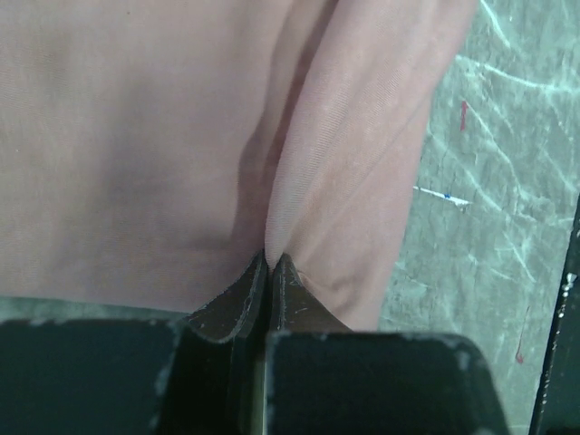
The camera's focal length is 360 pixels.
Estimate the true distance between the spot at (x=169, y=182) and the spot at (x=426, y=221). Close to 13.7 centimetres.
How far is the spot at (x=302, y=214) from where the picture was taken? 14.3 centimetres.
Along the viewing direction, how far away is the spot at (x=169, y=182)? About 13.3 centimetres from the camera.
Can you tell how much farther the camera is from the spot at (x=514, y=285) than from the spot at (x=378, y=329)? It's 4.6 centimetres deeper.
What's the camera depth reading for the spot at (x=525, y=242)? Approximately 23.3 centimetres.
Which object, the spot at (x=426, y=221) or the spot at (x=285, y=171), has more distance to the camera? The spot at (x=426, y=221), by depth.
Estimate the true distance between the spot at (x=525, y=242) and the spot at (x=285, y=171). roughly 18.9 centimetres
